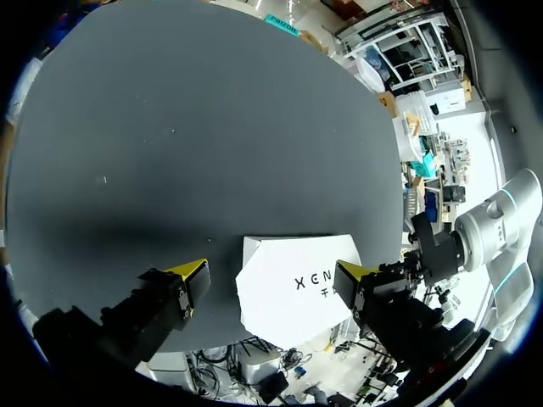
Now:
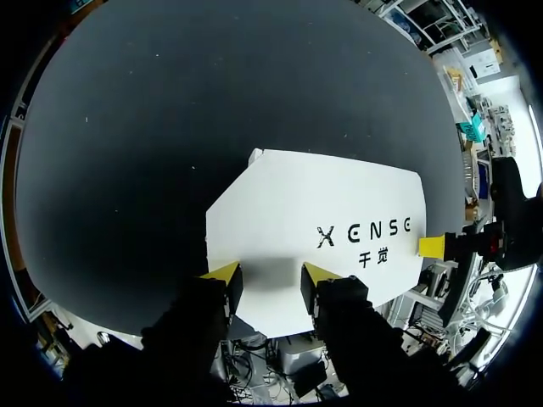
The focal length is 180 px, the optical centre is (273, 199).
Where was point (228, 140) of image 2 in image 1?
[231, 223]
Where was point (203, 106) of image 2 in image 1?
[214, 196]
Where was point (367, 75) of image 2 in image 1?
[328, 158]
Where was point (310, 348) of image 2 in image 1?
[268, 359]
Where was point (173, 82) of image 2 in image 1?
[190, 168]
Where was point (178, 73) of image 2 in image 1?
[193, 159]
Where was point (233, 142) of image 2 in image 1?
[234, 224]
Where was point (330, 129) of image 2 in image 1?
[293, 211]
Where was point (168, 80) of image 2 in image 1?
[185, 165]
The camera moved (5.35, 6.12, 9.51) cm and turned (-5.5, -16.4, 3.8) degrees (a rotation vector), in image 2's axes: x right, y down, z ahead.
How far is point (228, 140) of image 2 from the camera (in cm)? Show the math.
Same point in image 1: (231, 223)
Lens distortion: small
With the camera's turn undone = (231, 223) rotated by (5.5, 16.4, -3.8) degrees = (284, 206)
Shift in y = 206 − 140 = 66 px
Pixels from centre = 206 − 199 = 7 px
Depth = (focal length × move down − pixels from centre × move ahead) / shift = (180 × 6.12 − 7 × 9.51) / 66 = (1101.6 − 66.57) / 66 = 1035.03 / 66 = 15.7 cm
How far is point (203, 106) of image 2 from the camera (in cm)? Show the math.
Same point in image 1: (214, 196)
Lens distortion: too large to triangulate
Depth ≈ 13.9 cm
